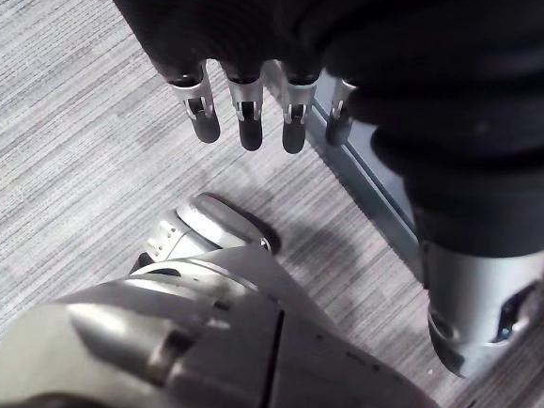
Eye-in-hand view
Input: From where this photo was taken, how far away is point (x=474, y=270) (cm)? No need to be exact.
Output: 7 cm
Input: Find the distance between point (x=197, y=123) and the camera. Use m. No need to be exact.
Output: 0.15 m
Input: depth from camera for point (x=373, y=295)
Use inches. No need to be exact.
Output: 22 in
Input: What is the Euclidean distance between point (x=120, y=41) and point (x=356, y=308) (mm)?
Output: 661 mm
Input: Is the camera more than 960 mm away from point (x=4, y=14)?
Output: no
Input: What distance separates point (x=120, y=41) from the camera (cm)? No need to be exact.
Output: 54 cm
